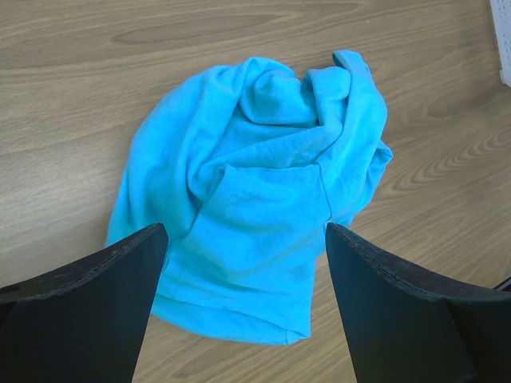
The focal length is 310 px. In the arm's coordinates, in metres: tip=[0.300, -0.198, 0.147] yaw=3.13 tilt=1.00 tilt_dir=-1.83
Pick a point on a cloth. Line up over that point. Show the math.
Cloth: at (252, 155)
Spot straight below the gripper: (207, 225)
Error right in the image ≈ 0.030 m
Error up in the image ≈ 0.051 m
Image right, in the arm's axes = (cos(yaw), sin(yaw)) = (cos(3.13), sin(3.13)) = (-1.000, 0.012)
Image up, in the arm's axes = (-sin(yaw), cos(yaw)) = (-0.012, -1.000)
Move = error right · image right + error up · image up = 0.030 · (-1.000, 0.012) + 0.051 · (-0.012, -1.000) = (-0.031, -0.051) m
New position = tip + move = (0.300, -0.198) + (-0.031, -0.051) = (0.269, -0.249) m
Length of the move = √((-0.031)² + (-0.051)²) = 0.060 m
Lined up already (within 0.02 m)? 0.060 ≥ 0.02, so no
